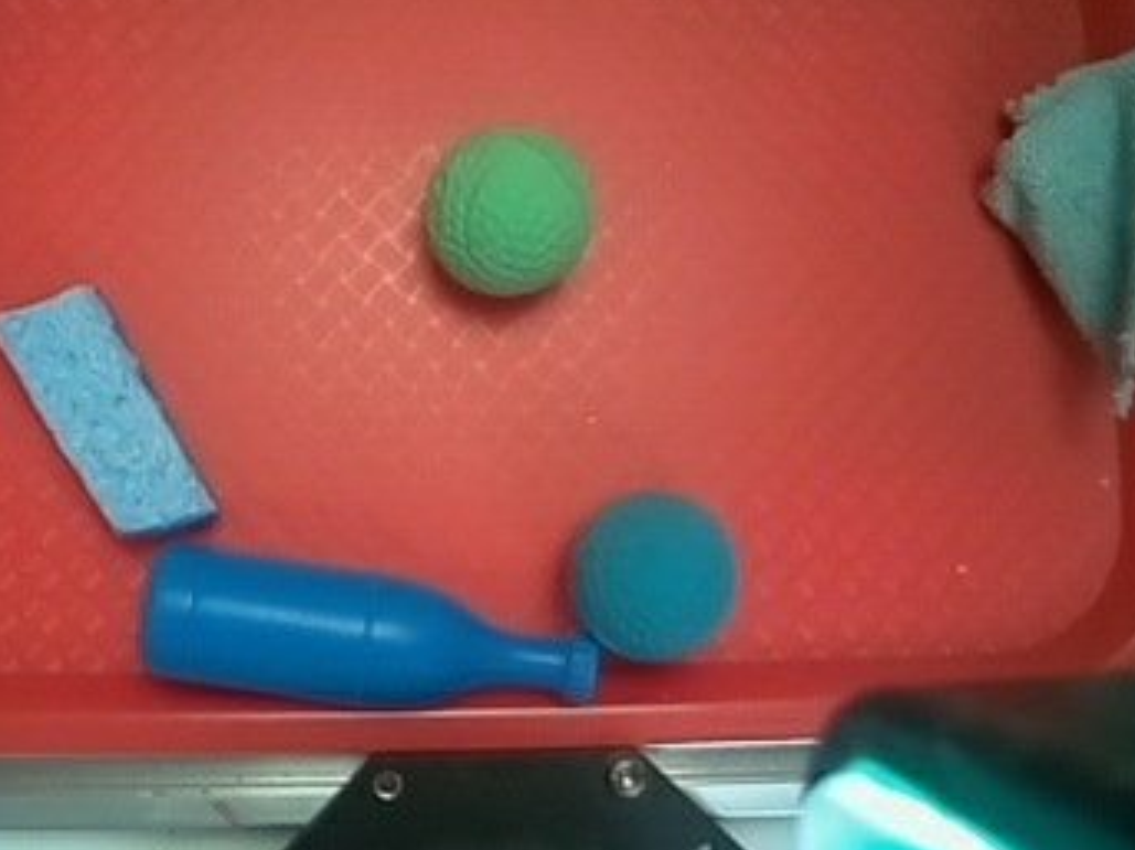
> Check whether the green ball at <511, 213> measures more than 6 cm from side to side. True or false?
False
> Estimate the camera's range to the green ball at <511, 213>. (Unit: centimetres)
26 cm
